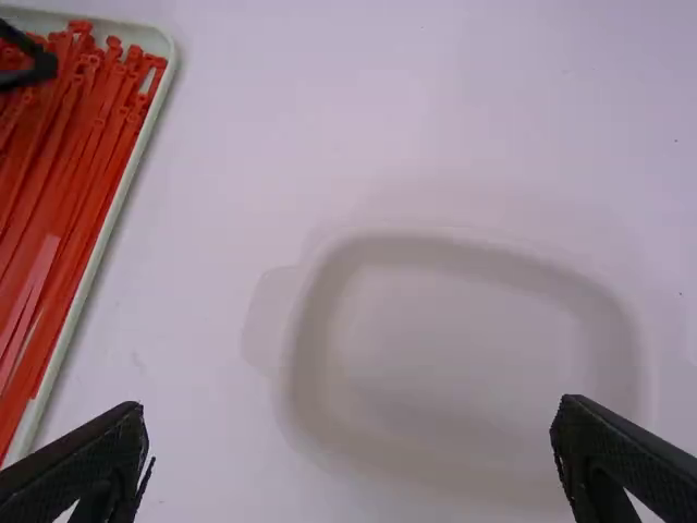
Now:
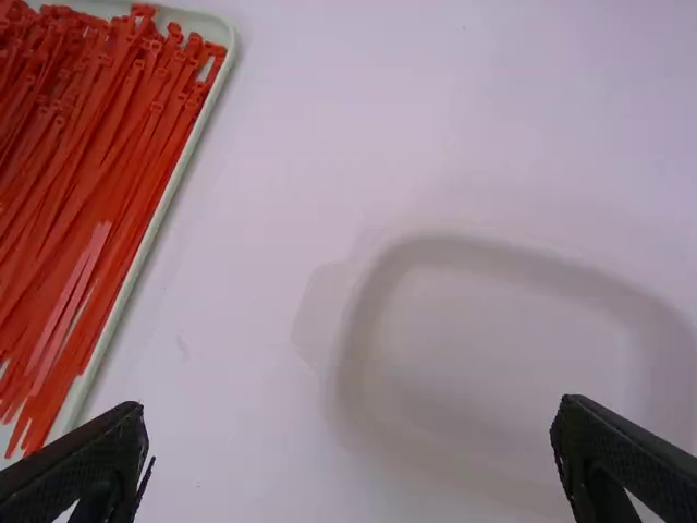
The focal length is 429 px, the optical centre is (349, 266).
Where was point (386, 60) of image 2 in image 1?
[325, 62]
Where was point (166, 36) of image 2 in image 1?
[105, 50]
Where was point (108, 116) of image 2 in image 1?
[49, 134]
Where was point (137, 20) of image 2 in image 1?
[75, 36]
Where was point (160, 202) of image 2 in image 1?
[106, 217]
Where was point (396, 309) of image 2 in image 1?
[347, 309]
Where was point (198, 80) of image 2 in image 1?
[140, 92]
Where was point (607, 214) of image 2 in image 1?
[548, 200]
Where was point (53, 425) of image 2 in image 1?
[8, 451]
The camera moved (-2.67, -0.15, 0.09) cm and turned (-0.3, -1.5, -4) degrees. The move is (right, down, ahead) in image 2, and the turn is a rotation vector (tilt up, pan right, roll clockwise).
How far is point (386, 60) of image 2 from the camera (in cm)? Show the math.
Match in image 1: (325, 62)
Lens distortion: small
With the camera's turn undone = (325, 62) rotated by (0.3, 1.5, 4) degrees = (351, 59)
Disparity in x = 351 - 386 = -35 px
Pixels from centre = 351 - 349 = 2 px
Depth = (focal length · move right - pixels from centre · move ahead) / disparity = (429 · (-2.67) - 2 · 0.09) / (-35) = (-1145.43 - 0.18) / (-35) = -1145.61 / (-35) = 32.7 cm
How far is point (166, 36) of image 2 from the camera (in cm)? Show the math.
Match in image 1: (105, 50)
Lens distortion: small
With the camera's turn undone = (105, 50) rotated by (0.3, 1.5, 4) degrees = (134, 34)
Disparity in x = 134 - 166 = -32 px
Pixels from centre = 134 - 349 = -215 px
Depth = (focal length · move right - pixels from centre · move ahead) / disparity = (429 · (-2.67) - (-215) · 0.09) / (-32) = (-1145.43 - (-19.35)) / (-32) = -1126.08 / (-32) = 35.2 cm
